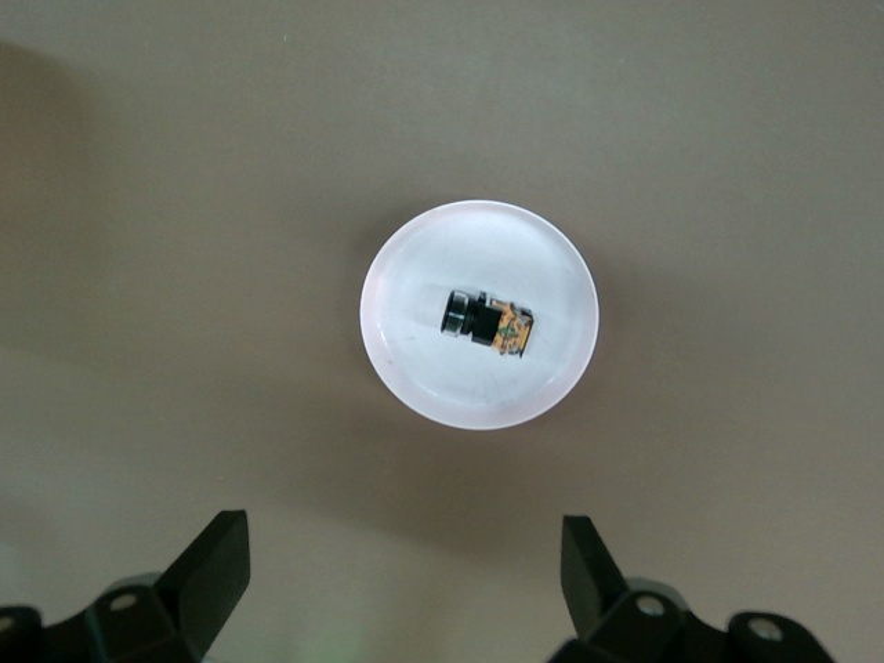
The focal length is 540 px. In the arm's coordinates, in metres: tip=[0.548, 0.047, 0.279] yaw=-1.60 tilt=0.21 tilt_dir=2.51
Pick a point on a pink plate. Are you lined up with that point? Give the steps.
Pink plate: pixel (413, 361)
Where the gripper would land: (466, 319)
Offset right in the image ~ -0.046 m
Offset up in the image ~ -0.043 m
Image right, in the arm's axes = (cos(yaw), sin(yaw)) = (cos(-1.60), sin(-1.60)) = (-0.029, -1.000)
Image up, in the arm's axes = (-sin(yaw), cos(yaw)) = (1.000, -0.029)
Move = offset right * image right + offset up * image up = -0.046 * (-0.029, -1.000) + (-0.043) * (1.000, -0.029) = (-0.042, 0.047) m
New position = tip + move = (0.548, 0.047) + (-0.042, 0.047) = (0.506, 0.094) m
Distance to move = sqrt((-0.042)**2 + 0.047**2) = 0.063 m
Lined up (within 0.02 m)? 0.063 >= 0.02, so no
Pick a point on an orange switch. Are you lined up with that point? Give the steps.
Orange switch: pixel (486, 318)
Where the gripper would land: (466, 319)
Offset right in the image ~ 0.015 m
Offset up in the image ~ 0.001 m
Image right, in the arm's axes = (cos(yaw), sin(yaw)) = (cos(-1.60), sin(-1.60)) = (-0.029, -1.000)
Image up, in the arm's axes = (-sin(yaw), cos(yaw)) = (1.000, -0.029)
Move = offset right * image right + offset up * image up = 0.015 * (-0.029, -1.000) + 0.001 * (1.000, -0.029) = (0.001, -0.015) m
New position = tip + move = (0.548, 0.047) + (0.001, -0.015) = (0.549, 0.032) m
Distance to move = sqrt(0.001**2 + (-0.015)**2) = 0.015 m
Lined up (within 0.02 m)? 0.015 < 0.02, so yes
